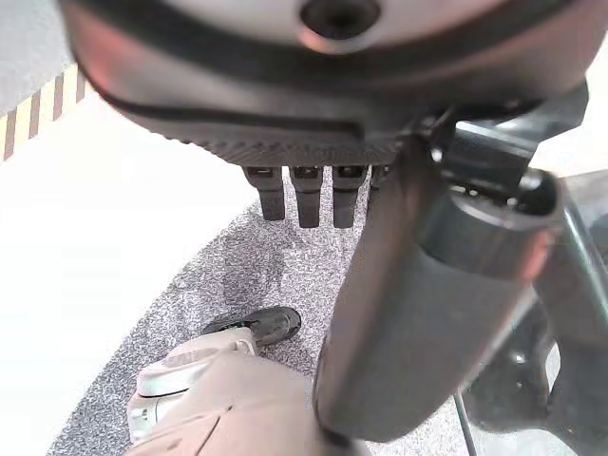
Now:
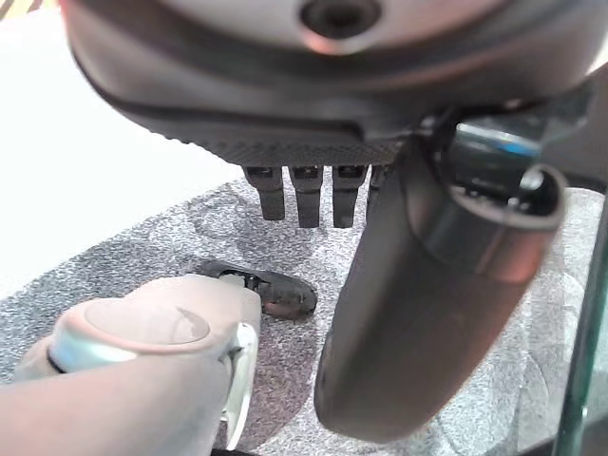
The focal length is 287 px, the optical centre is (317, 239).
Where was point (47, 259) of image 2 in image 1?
[75, 393]
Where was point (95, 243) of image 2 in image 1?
[108, 362]
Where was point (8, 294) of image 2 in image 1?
[55, 434]
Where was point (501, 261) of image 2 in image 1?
on the gripper
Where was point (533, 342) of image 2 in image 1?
hidden
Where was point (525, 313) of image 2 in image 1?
hidden
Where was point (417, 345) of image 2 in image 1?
on the gripper
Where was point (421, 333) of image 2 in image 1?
on the gripper
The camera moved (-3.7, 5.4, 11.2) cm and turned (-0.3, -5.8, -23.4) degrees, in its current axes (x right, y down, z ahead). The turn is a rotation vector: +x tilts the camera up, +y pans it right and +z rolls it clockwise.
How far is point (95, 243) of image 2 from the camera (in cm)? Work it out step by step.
In image 1: (108, 362)
Lens distortion: small
Without the rotation = (108, 362) rotated by (0.3, 5.8, 23.4) degrees = (121, 271)
Parallax in y = 271 - 243 = 28 px
Pixels from centre = 271 - 239 = 32 px
Depth = (focal length * move down - pixels from centre * move ahead) / parallax = (287 * 5.4 - 32 * 11.2) / 28 = (1549.8 - 358.4) / 28 = 1191.4 / 28 = 42.6 cm
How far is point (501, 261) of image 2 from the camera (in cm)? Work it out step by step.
In image 1: it moves with the camera, so can't triangulate
Depth ~ 5.5 cm
